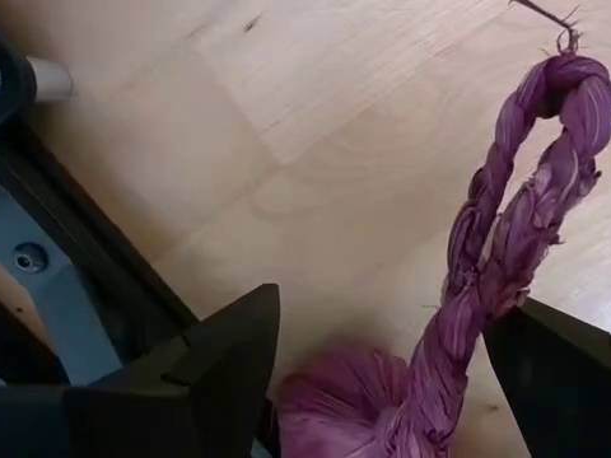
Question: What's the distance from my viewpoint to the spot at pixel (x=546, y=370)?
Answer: 72 millimetres

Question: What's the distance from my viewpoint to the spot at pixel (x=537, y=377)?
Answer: 71 millimetres

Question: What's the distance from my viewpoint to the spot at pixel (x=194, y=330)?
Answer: 80 millimetres

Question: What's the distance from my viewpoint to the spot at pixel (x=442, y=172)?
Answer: 137 millimetres

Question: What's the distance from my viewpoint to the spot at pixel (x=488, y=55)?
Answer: 124 millimetres

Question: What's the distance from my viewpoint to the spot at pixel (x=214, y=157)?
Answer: 135 millimetres

